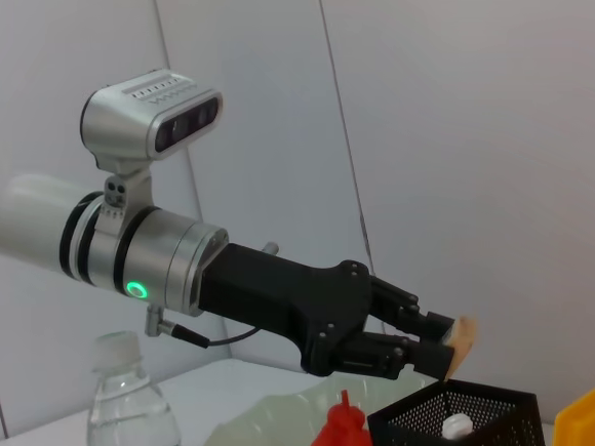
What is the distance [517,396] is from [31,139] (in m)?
0.741

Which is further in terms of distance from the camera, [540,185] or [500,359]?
[500,359]

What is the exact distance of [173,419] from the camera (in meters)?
0.432

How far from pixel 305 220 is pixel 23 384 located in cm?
44.5

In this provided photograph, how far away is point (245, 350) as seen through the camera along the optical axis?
98.8 centimetres

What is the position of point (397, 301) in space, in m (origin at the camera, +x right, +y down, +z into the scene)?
(0.061, 0.049, 0.380)

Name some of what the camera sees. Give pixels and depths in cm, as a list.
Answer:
- pen holder [415, 444]: 34.5 cm

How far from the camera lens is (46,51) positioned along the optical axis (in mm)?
894

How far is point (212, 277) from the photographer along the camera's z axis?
1.163 ft

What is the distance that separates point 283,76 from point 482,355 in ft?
1.320

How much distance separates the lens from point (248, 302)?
35.3 centimetres

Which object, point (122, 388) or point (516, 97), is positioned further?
point (516, 97)

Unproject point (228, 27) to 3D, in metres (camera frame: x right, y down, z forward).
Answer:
(-0.093, -0.263, 0.842)

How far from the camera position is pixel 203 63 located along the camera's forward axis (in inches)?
35.91

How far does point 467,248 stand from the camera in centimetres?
59.5

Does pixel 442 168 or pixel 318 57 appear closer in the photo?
pixel 442 168

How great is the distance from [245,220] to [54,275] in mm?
275

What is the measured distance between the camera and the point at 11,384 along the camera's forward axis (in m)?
0.848
